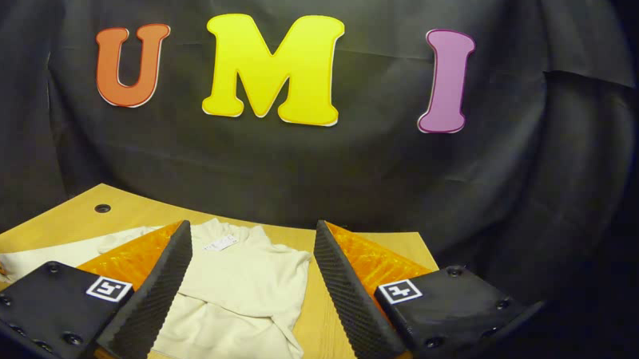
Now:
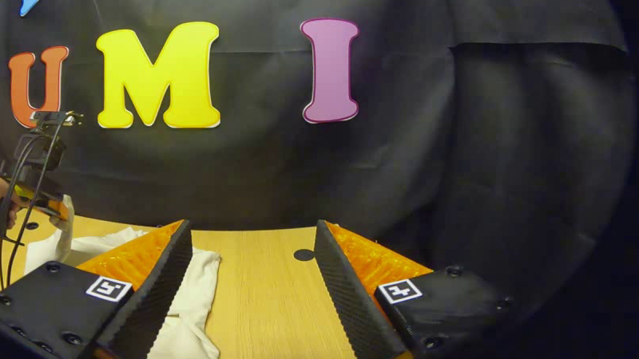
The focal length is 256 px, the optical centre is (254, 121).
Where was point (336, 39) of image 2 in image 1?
[456, 52]
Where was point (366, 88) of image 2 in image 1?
[471, 102]
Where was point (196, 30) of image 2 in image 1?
[321, 24]
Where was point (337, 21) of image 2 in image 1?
[457, 35]
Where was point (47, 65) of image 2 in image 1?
[144, 43]
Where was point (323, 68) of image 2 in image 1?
[442, 79]
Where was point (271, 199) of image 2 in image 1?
[368, 204]
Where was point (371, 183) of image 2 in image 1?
[458, 198]
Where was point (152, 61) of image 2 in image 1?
[272, 50]
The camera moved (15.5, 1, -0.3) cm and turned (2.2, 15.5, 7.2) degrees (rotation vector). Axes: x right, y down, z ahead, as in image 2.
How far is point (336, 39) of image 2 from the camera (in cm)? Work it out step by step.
Same point in image 1: (456, 52)
Lens distortion: too large to triangulate
Depth by eye ≈ 82.0 cm
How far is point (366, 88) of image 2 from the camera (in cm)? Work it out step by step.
Same point in image 1: (471, 102)
Lens distortion: too large to triangulate
Depth by eye ≈ 83.4 cm
